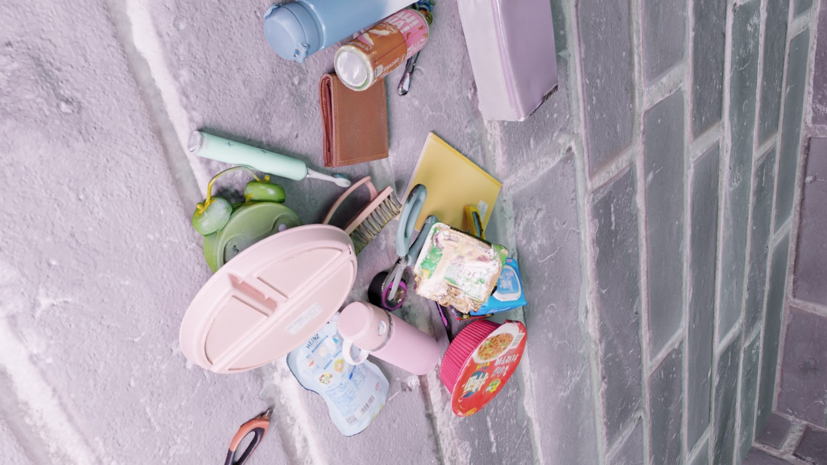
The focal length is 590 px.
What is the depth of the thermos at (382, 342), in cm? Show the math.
Edge pixels: (337, 330), (440, 347)
Actual size parallel to the image plane ≈ 15.2 cm
Size in pixels = √((440 − 337)² + (347 − 330)²) = 104 px
Depth = focal length × actual size ÷ size in pixels = 590 × 15.2 ÷ 104 = 86.2 cm
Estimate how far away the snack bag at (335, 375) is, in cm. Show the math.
Edge pixels: (310, 337), (376, 415)
Actual size parallel to the image plane ≈ 14.6 cm
Size in pixels = √((376 − 310)² + (415 − 337)²) = 102 px
Depth = focal length × actual size ÷ size in pixels = 590 × 14.6 ÷ 102 = 84.5 cm
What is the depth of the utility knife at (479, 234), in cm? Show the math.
Edge pixels: (468, 205), (496, 290)
Actual size parallel to the image plane ≈ 14.5 cm
Size in pixels = √((496 − 468)² + (290 − 205)²) = 89 px
Depth = focal length × actual size ÷ size in pixels = 590 × 14.5 ÷ 89 = 96.1 cm
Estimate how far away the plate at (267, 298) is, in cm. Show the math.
Edge pixels: (184, 355), (352, 243)
Actual size parallel to the image plane ≈ 23.6 cm
Size in pixels = √((352 − 184)² + (355 − 243)²) = 202 px
Depth = focal length × actual size ÷ size in pixels = 590 × 23.6 ÷ 202 = 68.9 cm
